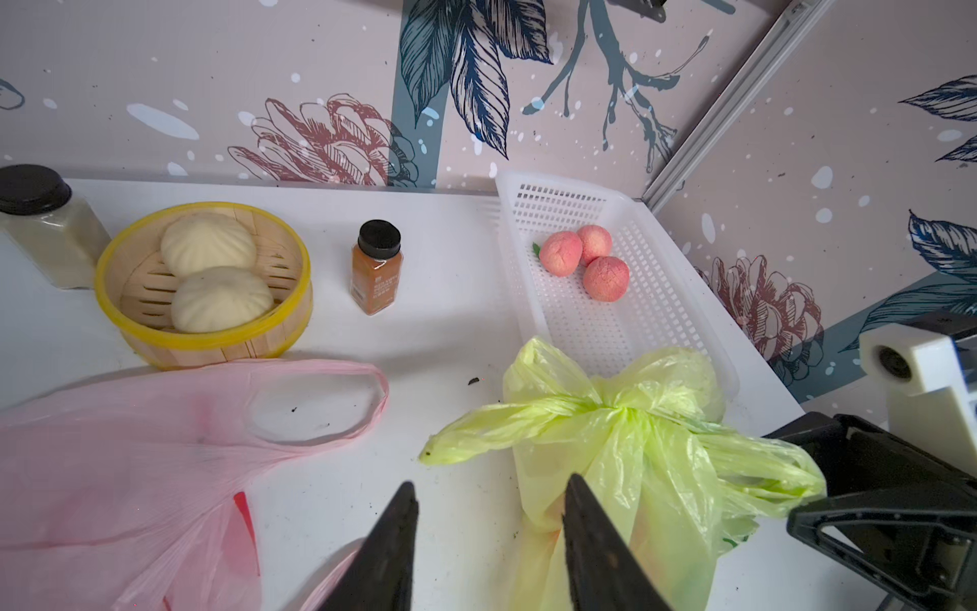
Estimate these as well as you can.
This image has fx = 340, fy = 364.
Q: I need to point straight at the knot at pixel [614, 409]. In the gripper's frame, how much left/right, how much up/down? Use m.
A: 0.075 m to the right; 0.056 m down
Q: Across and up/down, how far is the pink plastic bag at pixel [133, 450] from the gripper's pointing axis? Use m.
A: 0.274 m to the left; 0.130 m down
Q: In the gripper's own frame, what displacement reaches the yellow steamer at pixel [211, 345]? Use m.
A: 0.233 m to the left; 0.077 m down; 0.180 m forward
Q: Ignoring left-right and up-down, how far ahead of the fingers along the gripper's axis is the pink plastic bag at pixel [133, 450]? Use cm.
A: 12.5 cm
